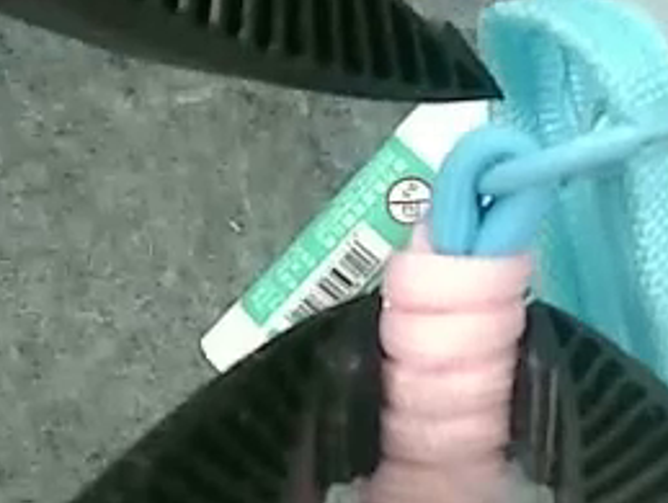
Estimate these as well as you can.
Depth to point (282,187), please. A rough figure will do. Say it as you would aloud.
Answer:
twenty-six centimetres
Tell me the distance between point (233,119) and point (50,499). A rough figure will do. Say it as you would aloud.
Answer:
nine centimetres
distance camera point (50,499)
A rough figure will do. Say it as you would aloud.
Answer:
twenty-seven centimetres
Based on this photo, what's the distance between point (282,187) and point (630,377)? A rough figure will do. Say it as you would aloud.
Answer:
fifteen centimetres
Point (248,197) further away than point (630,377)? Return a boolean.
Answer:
true
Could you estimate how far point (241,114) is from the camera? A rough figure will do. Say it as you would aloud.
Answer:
twenty-six centimetres
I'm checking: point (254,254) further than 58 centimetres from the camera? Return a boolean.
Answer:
false
